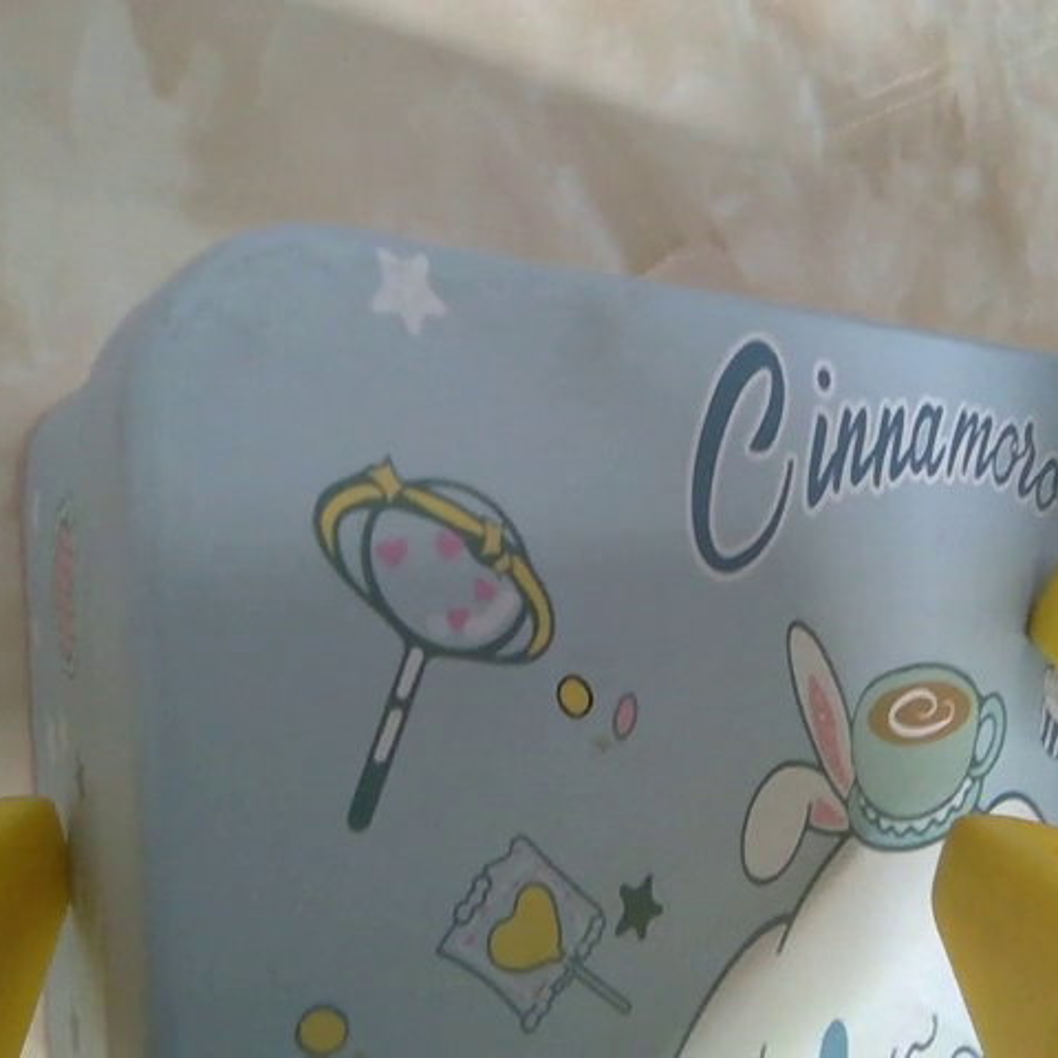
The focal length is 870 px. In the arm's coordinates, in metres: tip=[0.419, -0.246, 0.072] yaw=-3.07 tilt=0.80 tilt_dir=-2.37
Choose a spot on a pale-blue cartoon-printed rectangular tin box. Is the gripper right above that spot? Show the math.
Pale-blue cartoon-printed rectangular tin box: at (470, 441)
Where the gripper would land: (506, 852)
Error right in the image ≈ -0.016 m
Error up in the image ≈ 0.041 m
Image right, in the arm's axes = (cos(yaw), sin(yaw)) = (cos(-3.07), sin(-3.07)) = (-0.997, -0.072)
Image up, in the arm's axes = (-sin(yaw), cos(yaw)) = (0.072, -0.997)
Move = error right * image right + error up * image up = -0.016 * (-0.997, -0.072) + 0.041 * (0.072, -0.997) = (0.019, -0.040) m
New position = tip + move = (0.419, -0.246) + (0.019, -0.040) = (0.438, -0.286) m
Distance to move = sqrt(0.019^2 + (-0.040)^2) = 0.044 m
Lined up (within 0.02 m)? 0.044 >= 0.02, so no
